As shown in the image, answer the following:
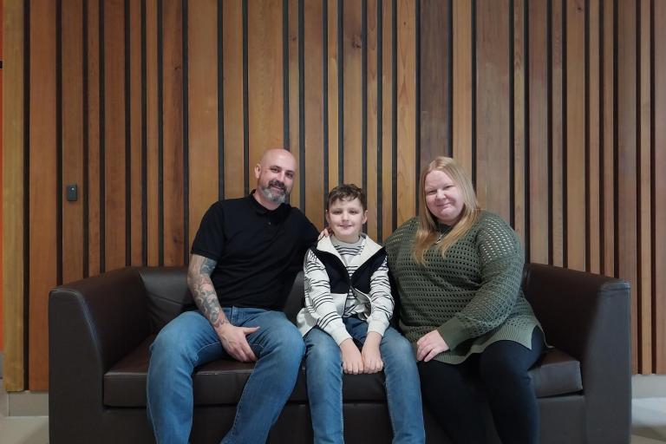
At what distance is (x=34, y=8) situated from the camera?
2.68 metres

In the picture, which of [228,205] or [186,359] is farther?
[228,205]

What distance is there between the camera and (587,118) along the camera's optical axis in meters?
2.86

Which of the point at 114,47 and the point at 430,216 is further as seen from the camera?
the point at 114,47

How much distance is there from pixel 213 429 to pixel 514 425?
122 centimetres

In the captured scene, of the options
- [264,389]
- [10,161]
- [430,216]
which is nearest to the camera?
[264,389]

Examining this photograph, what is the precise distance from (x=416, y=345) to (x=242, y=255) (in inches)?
38.7

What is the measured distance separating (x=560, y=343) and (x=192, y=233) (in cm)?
216

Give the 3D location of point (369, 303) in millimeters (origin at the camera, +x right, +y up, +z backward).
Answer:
(180, -396, -2123)

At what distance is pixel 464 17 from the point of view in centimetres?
280

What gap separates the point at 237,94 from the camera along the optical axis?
2.74m

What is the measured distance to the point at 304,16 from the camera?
2.77m

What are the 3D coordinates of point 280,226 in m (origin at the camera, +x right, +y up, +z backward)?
(-0.28, -0.03, -2.34)

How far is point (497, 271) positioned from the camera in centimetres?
189

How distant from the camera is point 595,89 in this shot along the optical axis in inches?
112

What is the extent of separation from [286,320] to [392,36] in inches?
75.1

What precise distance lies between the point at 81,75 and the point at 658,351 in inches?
161

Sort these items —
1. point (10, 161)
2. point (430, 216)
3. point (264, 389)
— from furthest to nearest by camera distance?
point (10, 161)
point (430, 216)
point (264, 389)

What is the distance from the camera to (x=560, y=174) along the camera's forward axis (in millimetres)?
2838

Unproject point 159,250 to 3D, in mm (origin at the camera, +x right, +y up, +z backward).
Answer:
(-1102, -179, -2754)

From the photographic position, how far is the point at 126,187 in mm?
2736

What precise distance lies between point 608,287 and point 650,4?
2176 mm

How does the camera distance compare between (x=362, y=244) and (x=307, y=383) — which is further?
(x=362, y=244)
